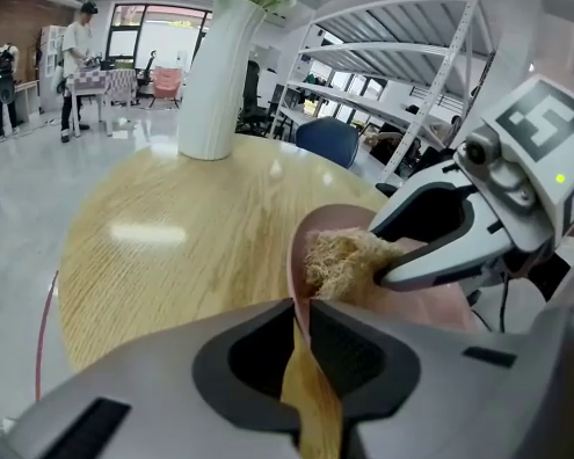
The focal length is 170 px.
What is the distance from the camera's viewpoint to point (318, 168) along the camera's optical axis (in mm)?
386

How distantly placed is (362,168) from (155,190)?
1185 millimetres

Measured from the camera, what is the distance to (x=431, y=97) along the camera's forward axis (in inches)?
22.44

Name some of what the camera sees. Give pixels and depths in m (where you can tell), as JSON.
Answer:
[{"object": "pink plate", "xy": [331, 219]}, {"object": "round wooden table", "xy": [160, 230], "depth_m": 0.144}, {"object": "sponge", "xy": [340, 261]}]

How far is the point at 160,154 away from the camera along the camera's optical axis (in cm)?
22.4

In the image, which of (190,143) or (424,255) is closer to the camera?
(424,255)

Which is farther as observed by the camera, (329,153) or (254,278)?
(329,153)

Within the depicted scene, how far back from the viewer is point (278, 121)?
2701mm

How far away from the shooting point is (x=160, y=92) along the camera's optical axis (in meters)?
2.622

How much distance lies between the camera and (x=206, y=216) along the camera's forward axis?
0.576ft

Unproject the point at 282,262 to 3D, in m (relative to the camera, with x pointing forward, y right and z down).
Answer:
(0.167, -0.005, 0.032)

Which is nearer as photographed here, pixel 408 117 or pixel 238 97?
pixel 238 97

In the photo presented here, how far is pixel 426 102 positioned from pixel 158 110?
440.9 centimetres

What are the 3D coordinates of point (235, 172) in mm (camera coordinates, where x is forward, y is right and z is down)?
(254, -79, -87)

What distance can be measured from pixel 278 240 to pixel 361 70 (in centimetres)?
235.9

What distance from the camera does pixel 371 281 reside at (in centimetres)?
12.6

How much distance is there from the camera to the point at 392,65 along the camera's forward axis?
95.4cm

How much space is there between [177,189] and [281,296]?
16.6 cm
